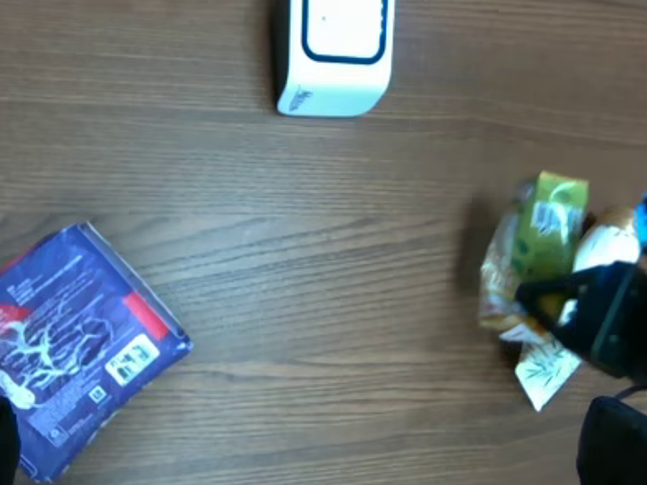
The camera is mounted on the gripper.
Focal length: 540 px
How far away does the green packet sit from the point where this was shot? 0.424 m.
Figure out the length of the green packet. 0.087 m.
Would a 0.03 m slot accommodate the green packet widthwise? No.
Give me the range from the camera to the small white scanner. 0.422 m.
